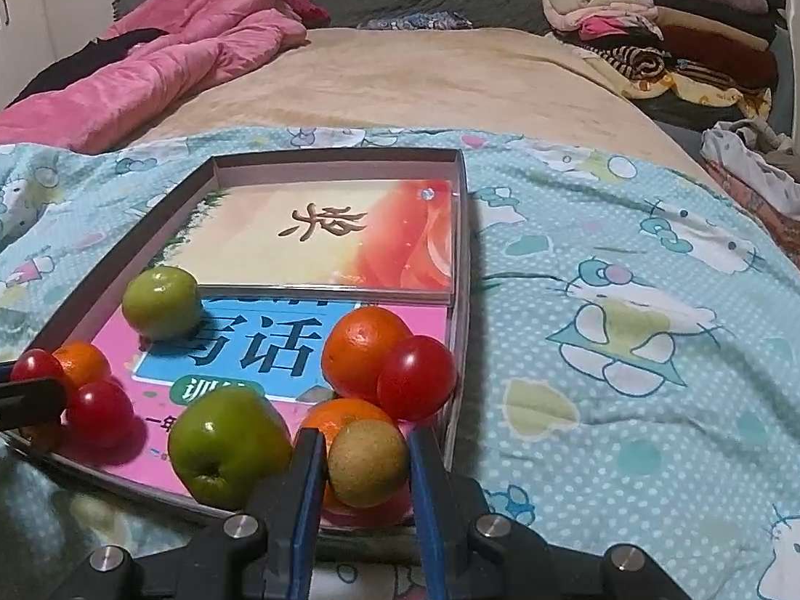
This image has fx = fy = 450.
Between the red fruit at (x=416, y=382) and the pink duvet at (x=227, y=22), the one closer to the camera is the red fruit.
Seen from the camera, the green apple at (x=230, y=438) lies at a depth of 13.0 cm.
